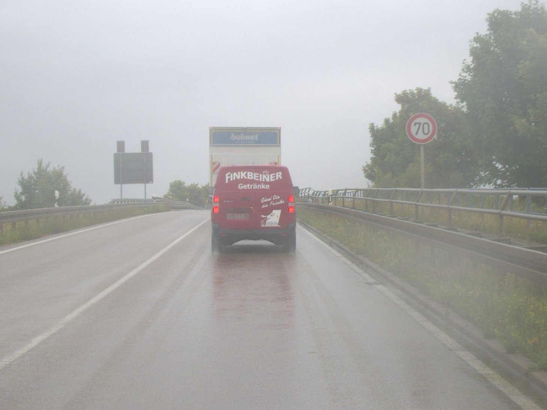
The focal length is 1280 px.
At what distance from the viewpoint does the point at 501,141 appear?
4159 centimetres

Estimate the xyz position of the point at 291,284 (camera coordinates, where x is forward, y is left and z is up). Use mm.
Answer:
(26981, -390, -1650)

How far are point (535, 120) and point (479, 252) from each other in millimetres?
25885

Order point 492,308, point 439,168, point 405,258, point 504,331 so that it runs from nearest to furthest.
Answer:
point 504,331
point 492,308
point 405,258
point 439,168

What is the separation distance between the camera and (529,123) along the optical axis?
34.2 metres

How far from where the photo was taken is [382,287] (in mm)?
18416

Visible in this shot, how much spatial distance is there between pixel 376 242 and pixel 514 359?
48.9 feet

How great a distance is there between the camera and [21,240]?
109 feet

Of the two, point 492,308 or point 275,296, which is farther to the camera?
point 275,296

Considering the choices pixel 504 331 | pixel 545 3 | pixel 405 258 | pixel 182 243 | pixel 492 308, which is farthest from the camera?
pixel 545 3

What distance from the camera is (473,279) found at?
1598 centimetres

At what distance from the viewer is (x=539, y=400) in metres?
10.1

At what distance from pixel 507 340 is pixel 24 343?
4.47 metres

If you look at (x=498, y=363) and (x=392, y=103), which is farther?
(x=392, y=103)

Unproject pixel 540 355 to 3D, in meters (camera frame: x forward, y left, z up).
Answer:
(10.33, -2.16, -1.21)

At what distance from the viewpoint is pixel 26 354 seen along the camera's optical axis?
11376 millimetres

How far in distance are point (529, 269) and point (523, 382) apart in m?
2.79

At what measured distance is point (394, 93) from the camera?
25043 mm

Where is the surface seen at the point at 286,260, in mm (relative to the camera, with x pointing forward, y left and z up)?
(26958, -269, -1166)

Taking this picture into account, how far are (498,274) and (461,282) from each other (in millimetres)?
499

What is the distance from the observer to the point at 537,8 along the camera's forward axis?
4314cm

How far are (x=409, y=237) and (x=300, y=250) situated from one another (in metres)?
3.09
